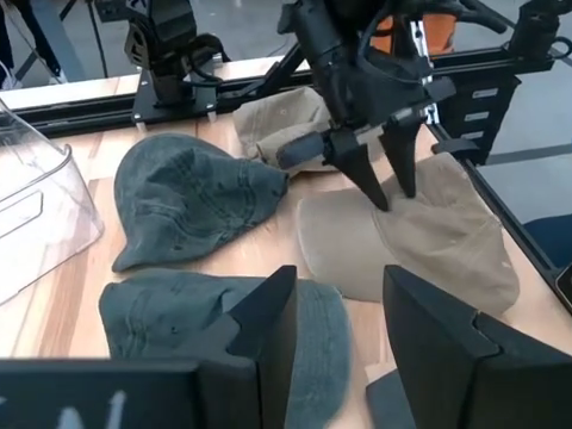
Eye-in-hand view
### If things can only be pushed rightward in the camera's view, which of the tan hat near (411, 243) or the green hat near (161, 312) should be pushed to widen the gap between them?
The tan hat

### Sweeping the gripper from the image's right edge toward its left edge, which object does it meet first, the green hat near (161, 312) or the tan hat near (411, 243)?
The tan hat

### If the picture were mirrored top-to-bottom, would the tan hat near (411, 243) then sit nearer the bottom edge than the green hat near (161, 312)?
Yes

